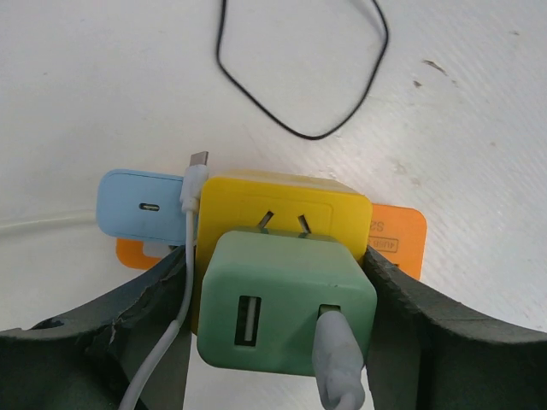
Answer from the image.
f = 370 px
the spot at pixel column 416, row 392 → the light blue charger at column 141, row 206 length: 0.116 meters
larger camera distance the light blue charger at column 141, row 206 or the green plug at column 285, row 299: The light blue charger
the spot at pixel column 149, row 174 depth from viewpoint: 0.149 meters
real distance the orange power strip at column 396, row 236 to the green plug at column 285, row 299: 0.113 meters
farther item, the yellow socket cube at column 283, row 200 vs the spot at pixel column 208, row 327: The yellow socket cube at column 283, row 200
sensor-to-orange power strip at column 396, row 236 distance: 0.185 meters
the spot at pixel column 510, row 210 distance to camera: 0.227 meters
